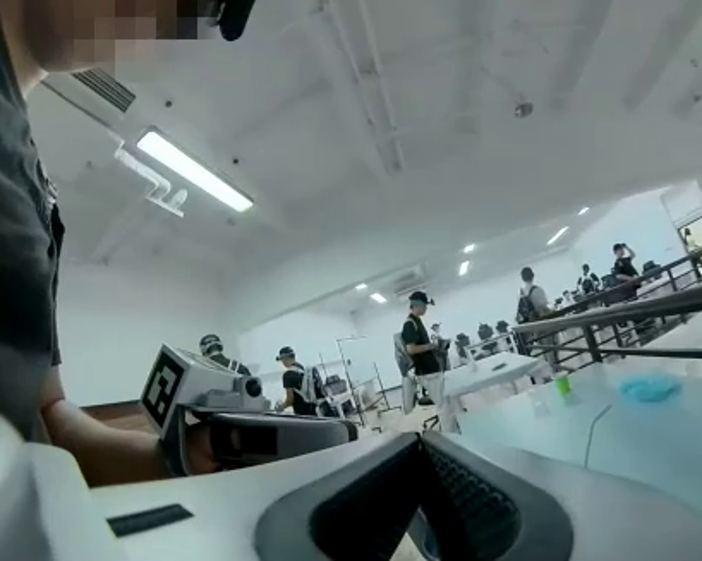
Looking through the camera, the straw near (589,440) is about 420 mm away.
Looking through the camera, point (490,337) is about 4805 mm away.
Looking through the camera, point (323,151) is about 2853 mm away.
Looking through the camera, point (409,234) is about 3197 mm away.
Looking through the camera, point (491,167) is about 2934 mm away.
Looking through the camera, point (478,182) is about 2981 mm away.
